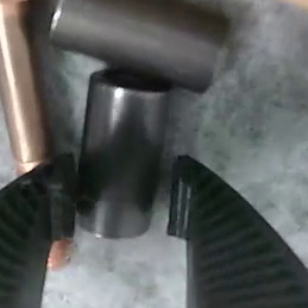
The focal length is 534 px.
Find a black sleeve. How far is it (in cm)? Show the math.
Position in the image: (123, 146)
Opposite edges: (109, 238), (134, 73)
Size in the image = sqrt((134 - 109)**2 + (238 - 73)**2) = 167 px
Real size ~ 3.5 cm
Distance from the camera = focal length * real size / size in the image = 534 * 3.5 / 167 = 11.2 cm
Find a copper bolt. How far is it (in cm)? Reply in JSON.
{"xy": [13, 64], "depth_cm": 11.2}
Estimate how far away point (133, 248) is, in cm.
12.7
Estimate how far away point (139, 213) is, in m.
0.114
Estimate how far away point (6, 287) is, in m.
0.087
